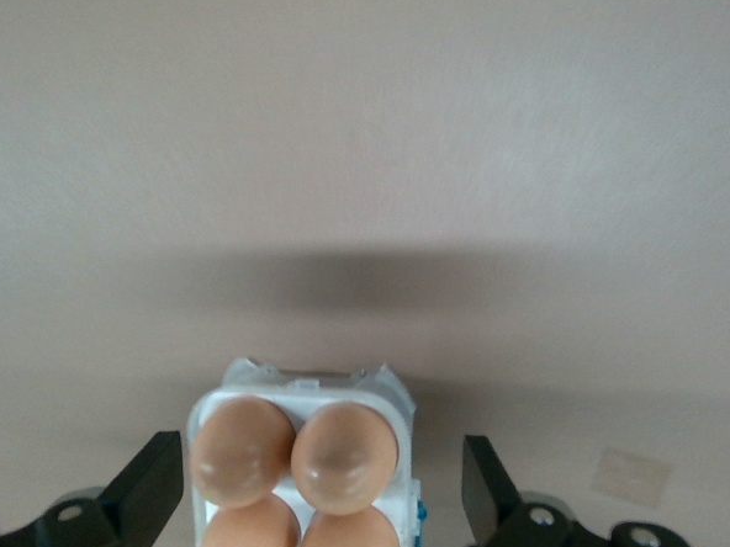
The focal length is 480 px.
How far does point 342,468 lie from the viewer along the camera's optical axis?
17.8 cm

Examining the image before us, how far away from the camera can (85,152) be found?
0.811 feet

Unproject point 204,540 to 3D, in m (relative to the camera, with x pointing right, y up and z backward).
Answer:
(-0.067, -0.112, -0.198)

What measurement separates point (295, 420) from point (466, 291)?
9.6cm

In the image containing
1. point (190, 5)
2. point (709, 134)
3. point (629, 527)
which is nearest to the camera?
point (629, 527)

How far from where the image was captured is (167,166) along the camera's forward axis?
240mm

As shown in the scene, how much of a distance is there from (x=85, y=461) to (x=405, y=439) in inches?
7.70

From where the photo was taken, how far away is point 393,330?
8.99 inches

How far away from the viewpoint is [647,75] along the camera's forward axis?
0.640ft

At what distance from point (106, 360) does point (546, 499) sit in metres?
0.238

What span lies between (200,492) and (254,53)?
7.73 inches

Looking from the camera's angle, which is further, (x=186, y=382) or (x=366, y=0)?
(x=186, y=382)

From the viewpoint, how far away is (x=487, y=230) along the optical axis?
215 mm

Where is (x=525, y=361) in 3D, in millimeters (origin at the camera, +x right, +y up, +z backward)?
(73, -40, -218)

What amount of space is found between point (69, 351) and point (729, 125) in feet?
1.106

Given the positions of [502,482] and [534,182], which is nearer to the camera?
[502,482]

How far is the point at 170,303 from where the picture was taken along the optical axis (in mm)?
248

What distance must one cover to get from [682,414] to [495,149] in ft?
0.466

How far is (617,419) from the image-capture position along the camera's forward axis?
0.214 metres

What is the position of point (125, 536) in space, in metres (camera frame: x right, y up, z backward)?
(-0.057, -0.063, -0.112)

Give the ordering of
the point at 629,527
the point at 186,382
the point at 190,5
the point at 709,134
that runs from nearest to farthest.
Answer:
the point at 629,527 → the point at 709,134 → the point at 190,5 → the point at 186,382

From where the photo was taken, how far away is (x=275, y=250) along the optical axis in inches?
9.22

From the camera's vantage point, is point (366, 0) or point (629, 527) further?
point (366, 0)
